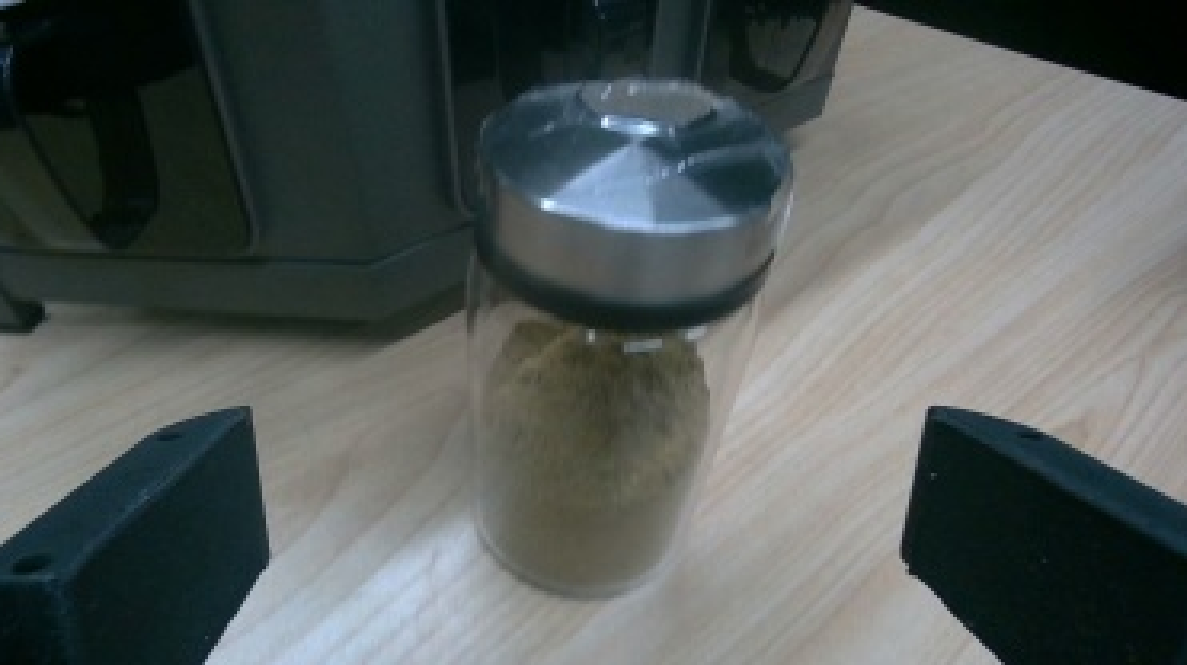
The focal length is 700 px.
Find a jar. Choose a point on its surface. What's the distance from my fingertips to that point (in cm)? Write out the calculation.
Where the fingertips would meet: at (584, 430), depth ≈ 11.4 cm
Jar: at (635, 171), depth ≈ 11.5 cm
Forward = object depth − fingertip depth = 11.5 − 11.4 = 0.1 cm
Right of the fingertips ≈ 0.9 cm
Down from the fingertips ≈ -4.3 cm
Total distance = √(forward² + right² + down²) = √(0.1² + 0.9² + (-4.3)²) = 4.4 cm
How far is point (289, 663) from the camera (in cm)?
15.6
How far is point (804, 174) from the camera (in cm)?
32.2
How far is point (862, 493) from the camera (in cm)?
19.4
